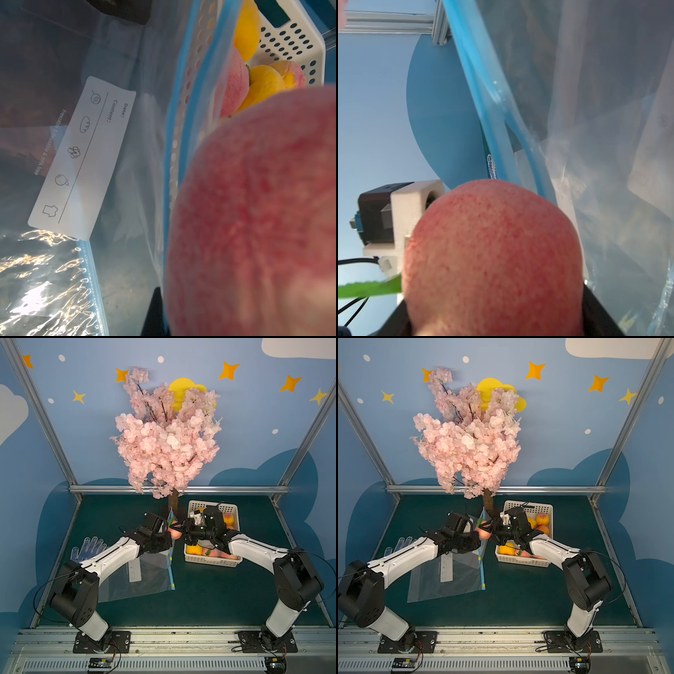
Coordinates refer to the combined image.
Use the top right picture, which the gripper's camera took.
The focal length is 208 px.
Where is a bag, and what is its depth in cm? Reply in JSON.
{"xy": [627, 125], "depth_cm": 20.2}
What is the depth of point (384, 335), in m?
0.071
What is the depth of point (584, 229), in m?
0.280
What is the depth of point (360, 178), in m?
0.585
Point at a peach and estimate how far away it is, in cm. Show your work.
Location: (492, 270)
Opposite edges: (402, 273), (582, 273)
Apparent size = 582 − 402 = 180 px
Real size ≈ 6.5 cm
Depth = focal length × real size ÷ apparent size = 208 × 6.5 ÷ 180 = 7.5 cm
